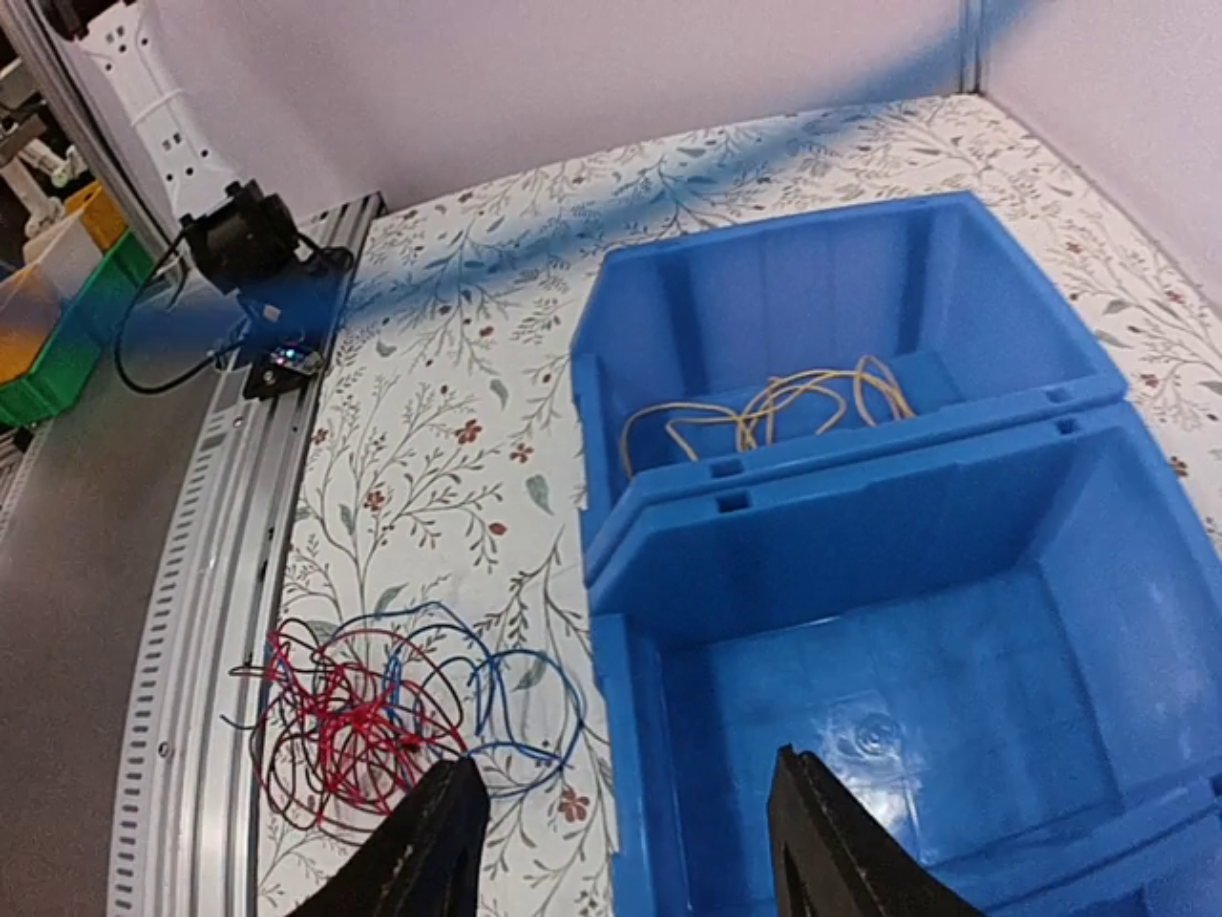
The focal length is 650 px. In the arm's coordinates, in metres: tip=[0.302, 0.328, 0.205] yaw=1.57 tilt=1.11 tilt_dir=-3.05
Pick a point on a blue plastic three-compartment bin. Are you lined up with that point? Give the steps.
Blue plastic three-compartment bin: pixel (961, 602)
Spot straight below the gripper: (707, 847)
Error right in the picture ≈ 0.134 m
Error up in the picture ≈ 0.098 m
Picture right, in the arm's axes = (cos(yaw), sin(yaw)) = (cos(1.57), sin(1.57)) = (0.001, 1.000)
Picture up, in the arm's axes = (-sin(yaw), cos(yaw)) = (-1.000, 0.001)
Move = error right · picture right + error up · picture up = 0.134 · (0.001, 1.000) + 0.098 · (-1.000, 0.001) = (-0.098, 0.134) m
New position = tip + move = (0.302, 0.328) + (-0.098, 0.134) = (0.204, 0.462) m
Length of the move = √((-0.098)² + 0.134²) = 0.166 m
Lined up (within 0.02 m)? 0.166 ≥ 0.02, so no
